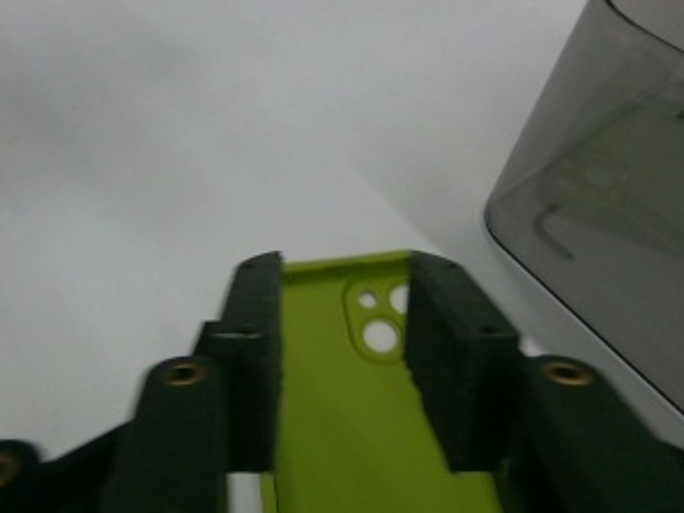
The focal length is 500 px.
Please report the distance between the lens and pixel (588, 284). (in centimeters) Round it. about 18 cm
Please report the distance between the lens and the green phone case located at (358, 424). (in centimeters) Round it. about 17 cm
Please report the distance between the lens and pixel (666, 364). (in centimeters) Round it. about 17 cm
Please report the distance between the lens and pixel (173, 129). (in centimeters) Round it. about 23 cm
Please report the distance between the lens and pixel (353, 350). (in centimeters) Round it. about 18 cm
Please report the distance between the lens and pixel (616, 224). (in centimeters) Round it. about 16 cm
